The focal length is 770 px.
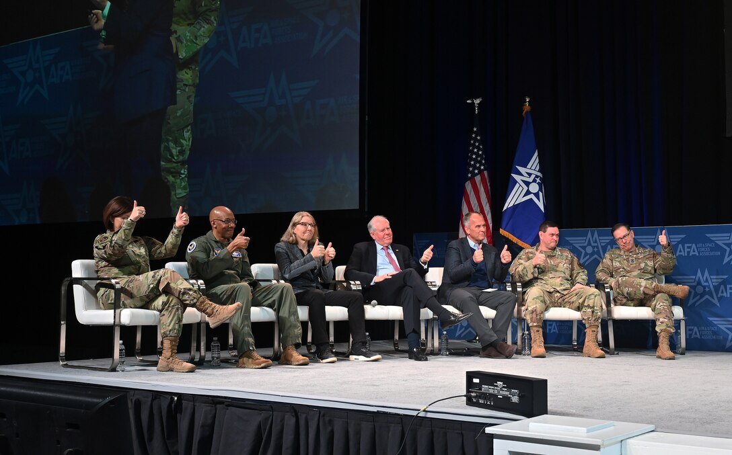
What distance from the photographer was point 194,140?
7074 millimetres

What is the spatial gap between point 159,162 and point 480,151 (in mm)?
3013

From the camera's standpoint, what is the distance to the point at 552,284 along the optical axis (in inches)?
225

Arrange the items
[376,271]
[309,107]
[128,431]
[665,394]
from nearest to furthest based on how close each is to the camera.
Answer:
[128,431] < [665,394] < [376,271] < [309,107]

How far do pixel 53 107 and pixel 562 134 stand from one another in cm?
503

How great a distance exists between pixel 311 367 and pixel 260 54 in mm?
3357

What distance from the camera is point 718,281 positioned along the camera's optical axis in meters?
5.87

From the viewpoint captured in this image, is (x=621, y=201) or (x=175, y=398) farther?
(x=621, y=201)

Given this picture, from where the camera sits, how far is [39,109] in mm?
7836

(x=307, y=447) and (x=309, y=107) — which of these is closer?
(x=307, y=447)

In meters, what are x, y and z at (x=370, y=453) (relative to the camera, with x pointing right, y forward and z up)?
(0.02, 2.85, -0.84)

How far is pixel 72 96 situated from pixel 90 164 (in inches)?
29.4

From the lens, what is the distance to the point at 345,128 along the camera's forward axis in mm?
6496

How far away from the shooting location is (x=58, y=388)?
2834 mm

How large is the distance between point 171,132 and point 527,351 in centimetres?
379

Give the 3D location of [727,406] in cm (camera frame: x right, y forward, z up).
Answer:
(145, 307, -72)

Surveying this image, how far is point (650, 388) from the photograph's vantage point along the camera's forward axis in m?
3.60

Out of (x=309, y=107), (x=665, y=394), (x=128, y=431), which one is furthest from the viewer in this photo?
(x=309, y=107)

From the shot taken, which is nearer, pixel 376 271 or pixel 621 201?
pixel 376 271

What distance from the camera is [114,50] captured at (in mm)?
7328

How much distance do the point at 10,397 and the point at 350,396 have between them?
1330 mm

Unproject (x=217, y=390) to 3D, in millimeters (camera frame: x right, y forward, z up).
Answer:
(-650, 3363, -714)

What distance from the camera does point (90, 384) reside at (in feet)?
12.4
